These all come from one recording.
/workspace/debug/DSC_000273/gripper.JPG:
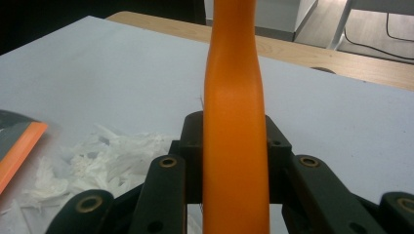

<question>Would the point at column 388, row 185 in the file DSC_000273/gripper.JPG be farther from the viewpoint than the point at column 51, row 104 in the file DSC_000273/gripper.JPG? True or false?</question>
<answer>false</answer>
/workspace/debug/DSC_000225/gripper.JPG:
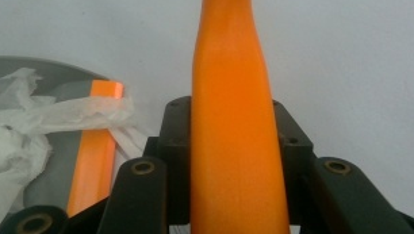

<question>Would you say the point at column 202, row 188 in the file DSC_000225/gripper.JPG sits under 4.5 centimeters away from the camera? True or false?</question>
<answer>false</answer>
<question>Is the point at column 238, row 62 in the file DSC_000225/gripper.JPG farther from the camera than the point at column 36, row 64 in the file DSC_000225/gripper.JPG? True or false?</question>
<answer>false</answer>
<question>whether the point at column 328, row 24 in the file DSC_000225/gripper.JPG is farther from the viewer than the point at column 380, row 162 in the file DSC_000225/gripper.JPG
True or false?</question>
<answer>true</answer>
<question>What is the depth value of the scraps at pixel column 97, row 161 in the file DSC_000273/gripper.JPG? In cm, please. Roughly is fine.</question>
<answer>Around 19 centimeters.</answer>
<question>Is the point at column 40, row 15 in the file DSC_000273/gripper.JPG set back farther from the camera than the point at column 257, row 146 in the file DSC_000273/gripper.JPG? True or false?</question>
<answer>true</answer>
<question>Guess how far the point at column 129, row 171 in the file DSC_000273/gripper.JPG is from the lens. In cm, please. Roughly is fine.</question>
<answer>It's about 18 centimeters away.</answer>
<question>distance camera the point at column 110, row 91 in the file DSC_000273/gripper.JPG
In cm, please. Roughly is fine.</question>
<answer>30 centimeters, roughly.</answer>
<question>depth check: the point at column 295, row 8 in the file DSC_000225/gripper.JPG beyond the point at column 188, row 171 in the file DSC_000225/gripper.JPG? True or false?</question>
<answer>true</answer>
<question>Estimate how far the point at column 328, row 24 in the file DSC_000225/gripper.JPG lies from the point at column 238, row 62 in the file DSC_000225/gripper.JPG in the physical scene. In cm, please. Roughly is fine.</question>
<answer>It comes to 13 centimeters.</answer>
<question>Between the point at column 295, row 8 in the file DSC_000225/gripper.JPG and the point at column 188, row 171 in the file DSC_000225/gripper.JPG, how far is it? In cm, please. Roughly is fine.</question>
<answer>About 16 centimeters apart.</answer>
